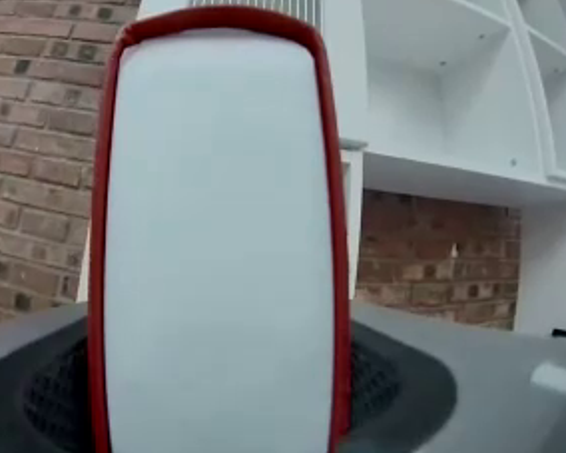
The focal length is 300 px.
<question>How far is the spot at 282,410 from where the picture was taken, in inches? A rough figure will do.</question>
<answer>About 3 in.</answer>
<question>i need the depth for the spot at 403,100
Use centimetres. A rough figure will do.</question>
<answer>Its depth is about 69 cm.</answer>
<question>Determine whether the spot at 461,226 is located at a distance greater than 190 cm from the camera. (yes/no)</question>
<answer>no</answer>
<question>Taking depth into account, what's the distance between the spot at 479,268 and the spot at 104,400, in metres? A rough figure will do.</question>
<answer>Around 0.97 m.</answer>
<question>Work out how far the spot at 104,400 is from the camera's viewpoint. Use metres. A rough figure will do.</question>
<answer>Depth: 0.07 m.</answer>
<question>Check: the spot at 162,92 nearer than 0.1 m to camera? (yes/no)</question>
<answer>yes</answer>
